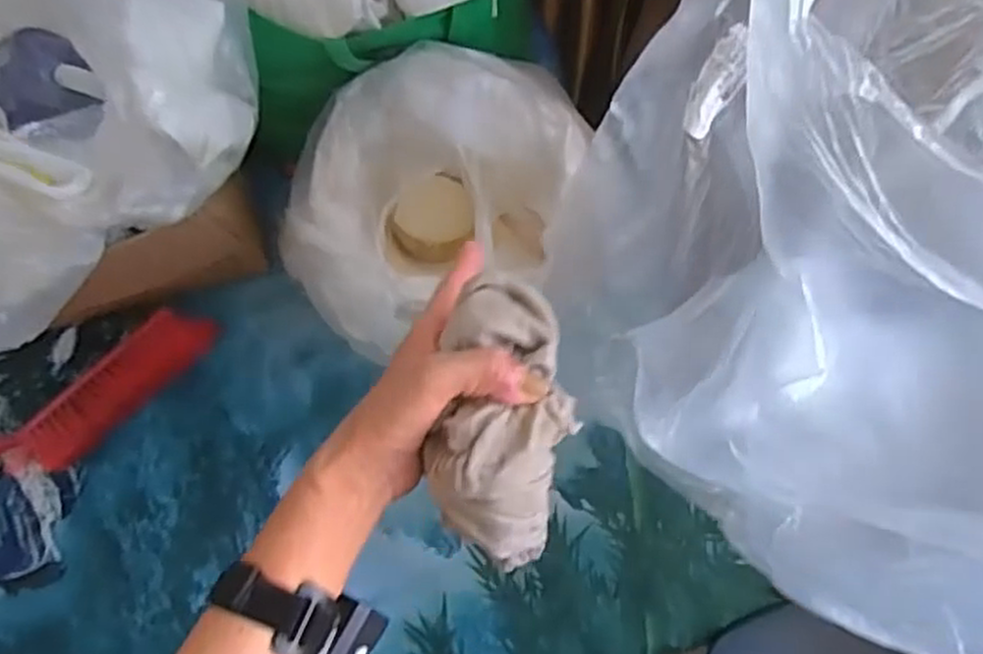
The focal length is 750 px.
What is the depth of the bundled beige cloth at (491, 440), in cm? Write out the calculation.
Endpoints: (525, 283), (482, 553)
Real size ~ 15.1 cm
Size in the image = sqrt((525 - 482)**2 + (553 - 283)**2) = 273 px
Distance = focal length * real size / size in the image = 750 * 15.1 / 273 = 41.5 cm
